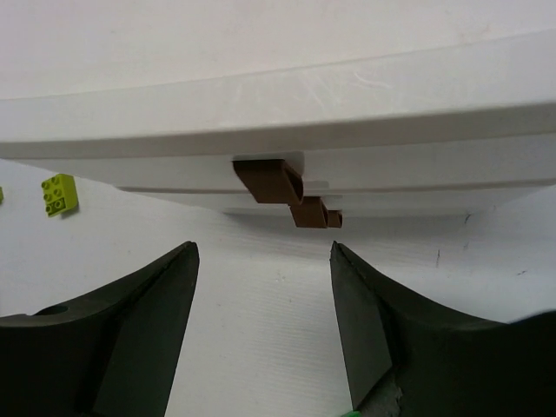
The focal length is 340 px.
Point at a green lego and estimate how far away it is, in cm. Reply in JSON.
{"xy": [58, 188], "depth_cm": 41.1}
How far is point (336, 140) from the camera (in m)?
0.09
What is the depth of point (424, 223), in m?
0.30
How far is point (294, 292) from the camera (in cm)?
33.1
